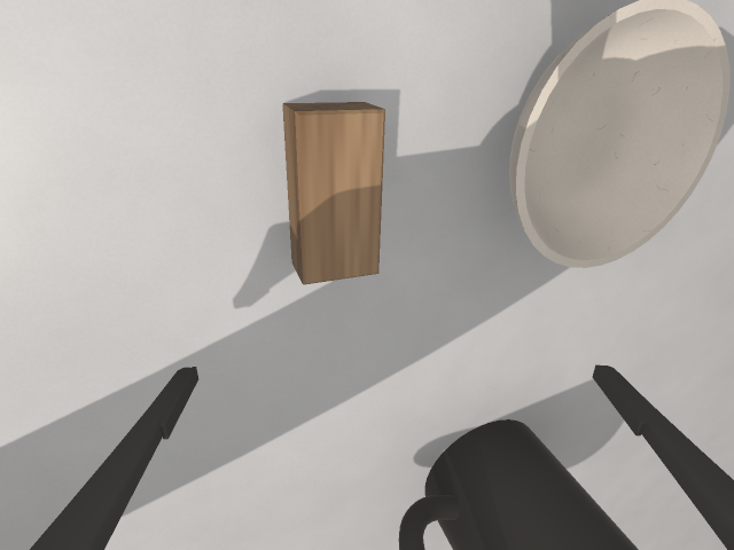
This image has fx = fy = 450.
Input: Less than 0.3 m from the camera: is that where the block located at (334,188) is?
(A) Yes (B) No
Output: (A) Yes
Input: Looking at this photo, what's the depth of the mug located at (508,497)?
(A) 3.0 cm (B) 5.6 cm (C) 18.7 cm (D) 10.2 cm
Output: (C) 18.7 cm
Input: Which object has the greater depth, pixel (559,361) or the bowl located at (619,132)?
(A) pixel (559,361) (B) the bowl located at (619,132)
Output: (A) pixel (559,361)
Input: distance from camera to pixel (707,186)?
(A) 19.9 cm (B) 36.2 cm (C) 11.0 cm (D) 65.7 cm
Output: (A) 19.9 cm
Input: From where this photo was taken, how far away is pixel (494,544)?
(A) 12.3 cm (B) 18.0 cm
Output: (B) 18.0 cm
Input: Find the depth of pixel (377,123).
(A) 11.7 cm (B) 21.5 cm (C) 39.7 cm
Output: (A) 11.7 cm
